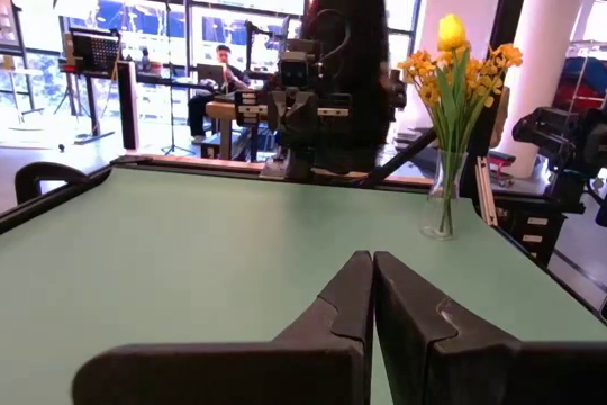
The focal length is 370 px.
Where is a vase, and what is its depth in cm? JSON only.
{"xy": [438, 224], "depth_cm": 60.2}
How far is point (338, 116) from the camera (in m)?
0.560
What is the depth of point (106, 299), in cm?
36.2
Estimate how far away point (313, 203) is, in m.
0.683
